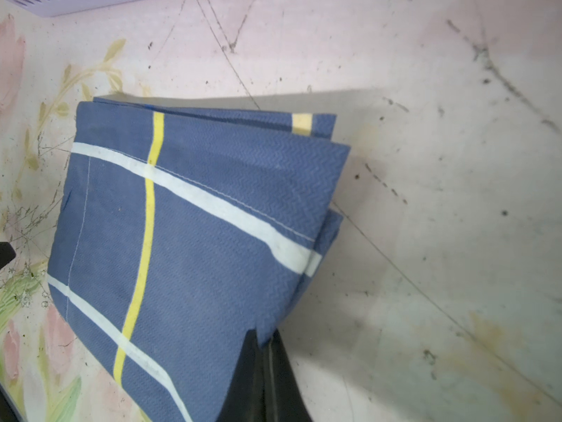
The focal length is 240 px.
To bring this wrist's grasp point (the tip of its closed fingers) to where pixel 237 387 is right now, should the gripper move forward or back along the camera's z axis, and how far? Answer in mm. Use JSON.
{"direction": "back", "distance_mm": 30}

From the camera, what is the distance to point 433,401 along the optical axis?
0.097 metres

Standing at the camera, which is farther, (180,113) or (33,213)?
(33,213)

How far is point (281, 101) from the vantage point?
0.117m

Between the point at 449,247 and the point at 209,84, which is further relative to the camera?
the point at 209,84

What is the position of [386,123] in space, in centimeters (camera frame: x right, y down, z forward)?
(4.3, -3.4, 10.1)

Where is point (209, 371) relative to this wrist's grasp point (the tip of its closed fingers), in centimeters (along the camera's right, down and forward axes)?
(-2.7, 2.5, 2.0)

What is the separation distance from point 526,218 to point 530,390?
0.173ft

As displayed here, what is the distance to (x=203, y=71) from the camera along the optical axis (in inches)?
5.36

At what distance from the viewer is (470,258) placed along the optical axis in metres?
0.092

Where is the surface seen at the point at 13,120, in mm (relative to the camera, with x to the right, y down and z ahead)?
(-318, -100, 249)

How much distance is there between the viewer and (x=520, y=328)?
87 millimetres

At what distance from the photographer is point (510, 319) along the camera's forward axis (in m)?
0.088

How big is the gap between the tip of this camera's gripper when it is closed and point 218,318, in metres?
0.027

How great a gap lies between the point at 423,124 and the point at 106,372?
260mm

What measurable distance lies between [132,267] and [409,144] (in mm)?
163

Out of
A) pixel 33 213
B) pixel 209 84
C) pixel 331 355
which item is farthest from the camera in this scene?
pixel 33 213

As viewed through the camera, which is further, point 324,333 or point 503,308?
point 324,333

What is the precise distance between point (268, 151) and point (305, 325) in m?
0.078

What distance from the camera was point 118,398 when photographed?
173 mm

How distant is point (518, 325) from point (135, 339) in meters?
0.185

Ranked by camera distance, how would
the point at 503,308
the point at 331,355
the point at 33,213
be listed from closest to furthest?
the point at 503,308, the point at 331,355, the point at 33,213

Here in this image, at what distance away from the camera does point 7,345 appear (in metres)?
0.264

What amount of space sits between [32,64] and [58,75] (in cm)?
6.4

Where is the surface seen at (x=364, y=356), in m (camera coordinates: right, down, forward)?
(0.035, 0.058, 0.106)

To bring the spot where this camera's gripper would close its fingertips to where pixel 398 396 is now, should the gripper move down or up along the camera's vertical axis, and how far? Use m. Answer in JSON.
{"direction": "down", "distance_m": 0.021}

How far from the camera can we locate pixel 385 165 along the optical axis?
0.333ft
